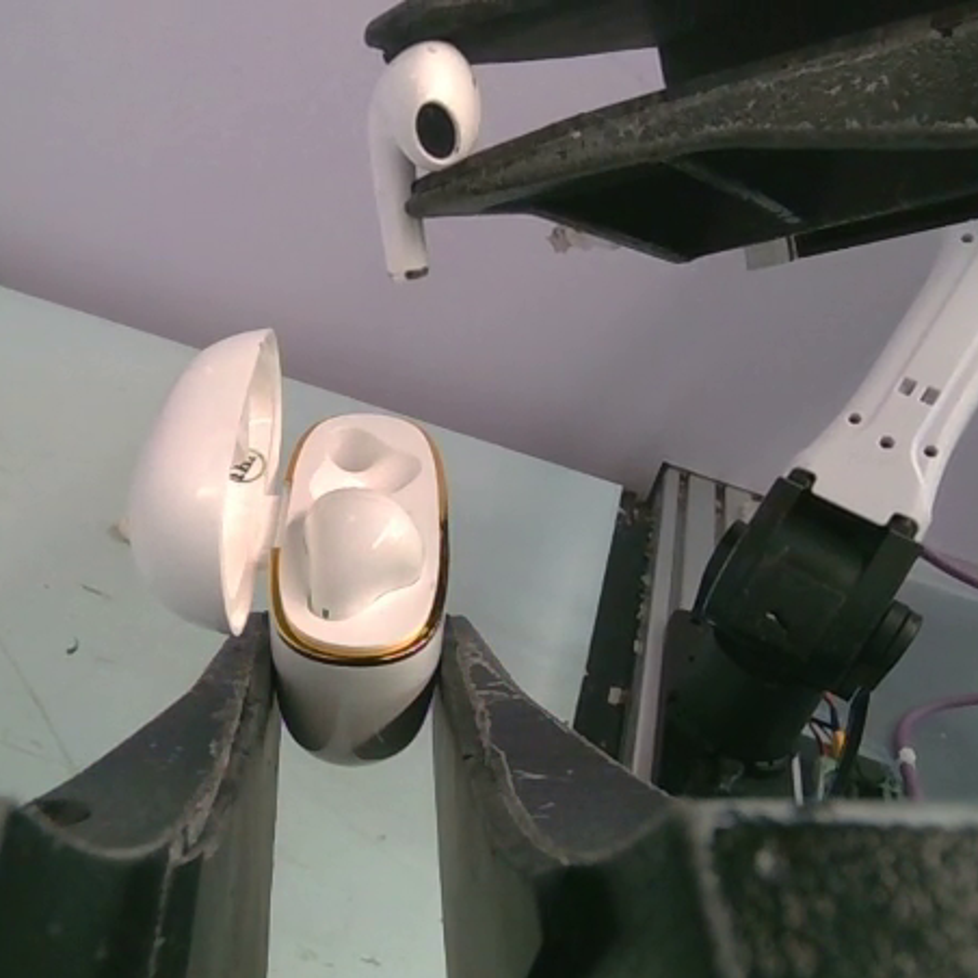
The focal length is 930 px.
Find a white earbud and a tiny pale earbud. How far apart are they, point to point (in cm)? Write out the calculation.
White earbud: pixel (429, 107), depth ≈ 11.7 cm
Tiny pale earbud: pixel (364, 546), depth ≈ 11.1 cm
Offset across the image ≈ 5.6 cm
Depth offset = 11.7 − 11.1 = 0.6 cm
Distance = √(offset across the image² + depth offset²) = √(5.6² + 0.6²) = 5.6 cm
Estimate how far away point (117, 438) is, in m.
0.64
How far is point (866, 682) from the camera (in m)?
0.41
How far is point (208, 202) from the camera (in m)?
0.76
